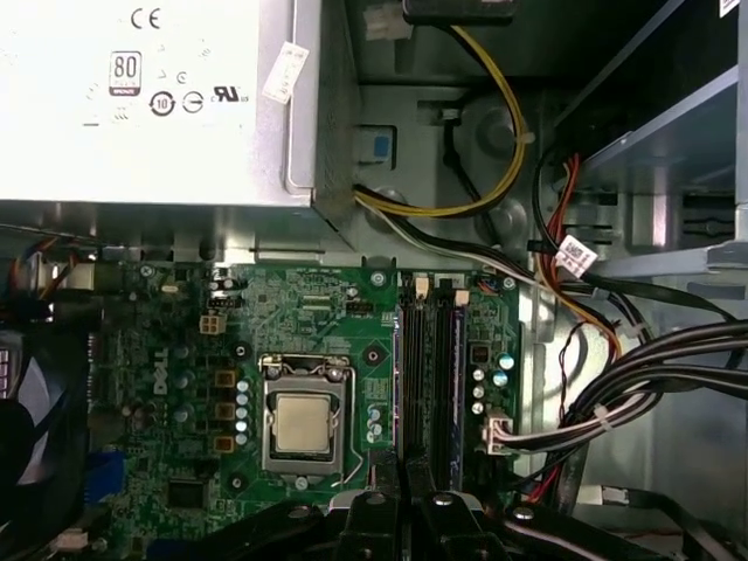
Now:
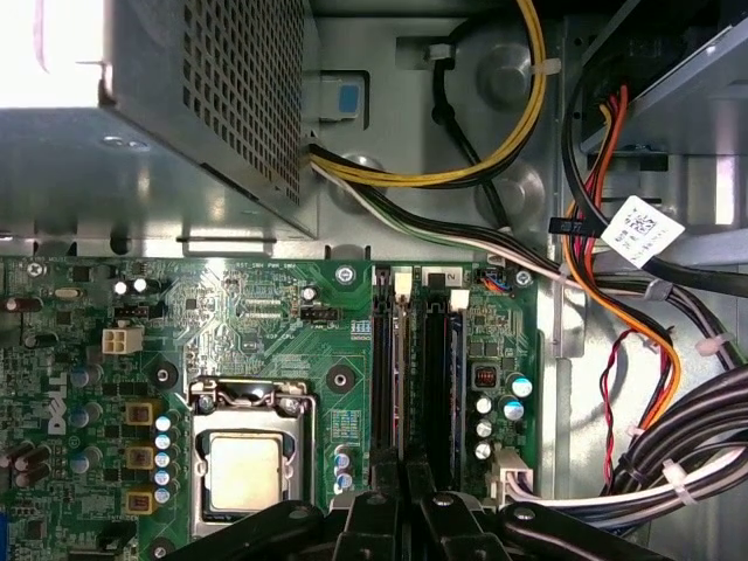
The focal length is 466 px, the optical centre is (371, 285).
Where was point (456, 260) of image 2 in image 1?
[460, 268]
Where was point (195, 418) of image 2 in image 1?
[266, 383]
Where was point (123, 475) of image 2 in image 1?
[209, 425]
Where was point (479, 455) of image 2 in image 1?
[475, 411]
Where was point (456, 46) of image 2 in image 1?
[462, 109]
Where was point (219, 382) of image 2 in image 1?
[283, 357]
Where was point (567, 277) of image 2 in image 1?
[539, 283]
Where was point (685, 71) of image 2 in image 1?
[611, 150]
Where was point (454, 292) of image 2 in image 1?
[458, 292]
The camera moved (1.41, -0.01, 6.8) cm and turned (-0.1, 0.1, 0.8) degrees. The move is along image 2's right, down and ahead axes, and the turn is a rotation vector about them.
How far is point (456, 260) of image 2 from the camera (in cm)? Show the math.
In image 1: (460, 268)
Lens distortion: small
Corrected for the turn = (460, 268) rotated by (0.1, -0.1, -0.8) degrees = (459, 266)
Disparity in y = 266 - 260 = 6 px, too small to triangulate
Depth by eye ≈ 19.2 cm
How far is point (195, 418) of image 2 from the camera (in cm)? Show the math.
In image 1: (266, 383)
Lens distortion: small
Corrected for the turn = (266, 383) rotated by (0.1, -0.1, -0.8) degrees = (267, 384)
Disparity in x = 267 - 195 = 72 px
Pixels from centre = 267 - 371 = -104 px
Depth = (focal length * move right - pixels from centre * move ahead) / disparity = (466 * 1.41 - (-104) * 6.8) / 72 = (657.06 - (-707.2)) / 72 = 1364.26 / 72 = 18.9 cm
